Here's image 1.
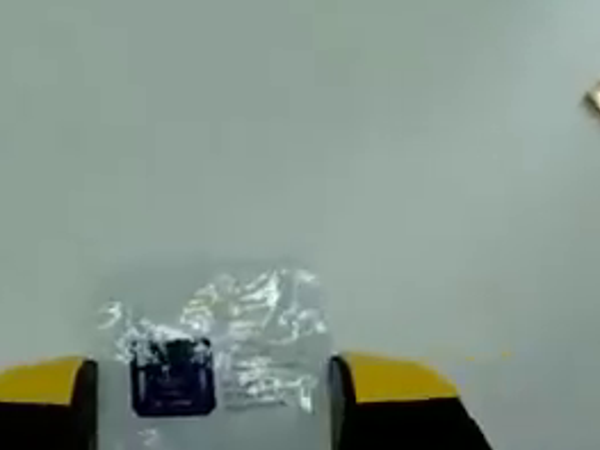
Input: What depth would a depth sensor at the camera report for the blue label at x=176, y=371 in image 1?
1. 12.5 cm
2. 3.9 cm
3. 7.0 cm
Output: 1.
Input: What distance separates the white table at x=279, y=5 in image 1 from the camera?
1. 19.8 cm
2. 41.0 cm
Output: 1.
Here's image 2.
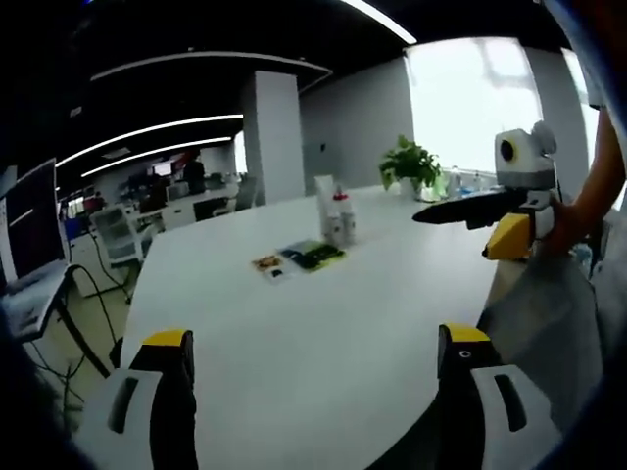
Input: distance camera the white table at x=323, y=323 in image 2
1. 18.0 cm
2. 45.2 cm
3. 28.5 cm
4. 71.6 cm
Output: 3.
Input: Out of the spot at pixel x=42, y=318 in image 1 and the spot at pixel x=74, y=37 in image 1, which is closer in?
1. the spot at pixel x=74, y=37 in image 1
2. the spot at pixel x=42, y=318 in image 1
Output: 2.
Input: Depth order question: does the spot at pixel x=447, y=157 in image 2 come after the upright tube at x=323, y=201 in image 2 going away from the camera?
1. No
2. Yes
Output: 2.
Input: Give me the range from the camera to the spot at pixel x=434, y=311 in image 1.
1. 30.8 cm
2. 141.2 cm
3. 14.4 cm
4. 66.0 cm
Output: 3.
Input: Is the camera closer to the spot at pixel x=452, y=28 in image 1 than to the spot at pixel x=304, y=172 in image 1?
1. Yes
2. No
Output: 2.
